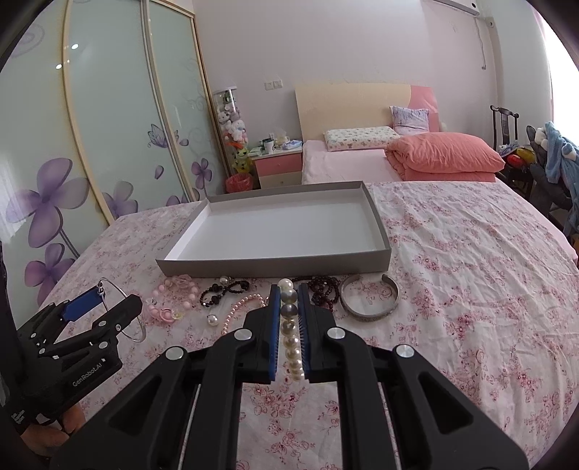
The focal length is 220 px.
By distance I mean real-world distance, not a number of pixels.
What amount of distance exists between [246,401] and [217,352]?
0.459ft

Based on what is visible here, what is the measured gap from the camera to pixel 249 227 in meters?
0.380

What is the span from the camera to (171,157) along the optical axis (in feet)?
4.642

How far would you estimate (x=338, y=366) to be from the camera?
2.38 inches

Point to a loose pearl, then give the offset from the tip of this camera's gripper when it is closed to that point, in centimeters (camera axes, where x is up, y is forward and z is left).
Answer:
(212, 319), offset (-5.6, 9.4, 8.6)

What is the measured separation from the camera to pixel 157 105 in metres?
1.193

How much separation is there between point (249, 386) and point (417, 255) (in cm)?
25.0

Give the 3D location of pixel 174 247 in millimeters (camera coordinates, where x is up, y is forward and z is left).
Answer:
(-22, 338, 191)

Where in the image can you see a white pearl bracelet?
[290,340]

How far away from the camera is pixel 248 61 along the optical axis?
1689 mm

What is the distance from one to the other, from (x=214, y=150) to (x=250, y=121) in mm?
471

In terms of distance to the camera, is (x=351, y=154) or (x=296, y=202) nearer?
(x=296, y=202)

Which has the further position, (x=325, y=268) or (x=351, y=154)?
(x=351, y=154)

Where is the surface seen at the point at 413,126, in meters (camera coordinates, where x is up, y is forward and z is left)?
(1.025, 1.700, -1.177)

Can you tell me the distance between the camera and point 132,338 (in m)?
0.211

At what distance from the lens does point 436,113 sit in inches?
65.47

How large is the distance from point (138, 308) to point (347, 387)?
0.172 meters

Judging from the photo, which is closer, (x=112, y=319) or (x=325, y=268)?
(x=112, y=319)

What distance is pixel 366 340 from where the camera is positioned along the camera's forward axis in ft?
0.604

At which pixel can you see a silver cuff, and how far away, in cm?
[369, 310], 21.0 cm
